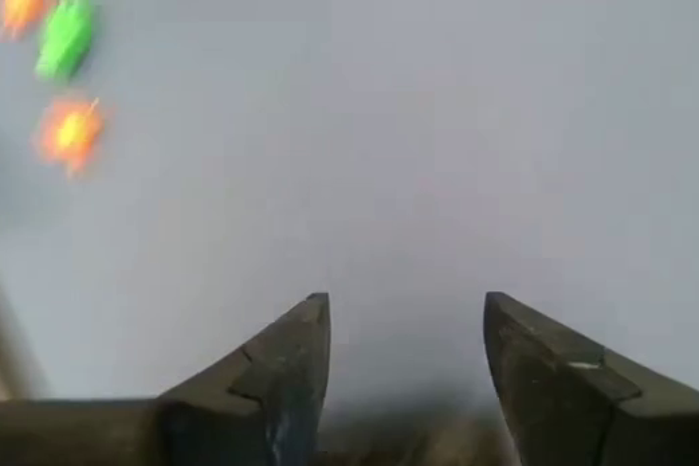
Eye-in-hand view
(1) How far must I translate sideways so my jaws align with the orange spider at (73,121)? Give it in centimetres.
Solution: left by 16.7
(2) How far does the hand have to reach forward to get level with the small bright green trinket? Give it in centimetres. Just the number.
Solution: 14.6
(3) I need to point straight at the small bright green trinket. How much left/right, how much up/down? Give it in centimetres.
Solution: left by 16.3, then up by 7.8
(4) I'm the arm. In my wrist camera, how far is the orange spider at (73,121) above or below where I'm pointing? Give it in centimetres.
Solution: up by 3.3
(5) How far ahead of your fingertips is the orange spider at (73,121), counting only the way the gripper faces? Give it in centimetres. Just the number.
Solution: 13.9
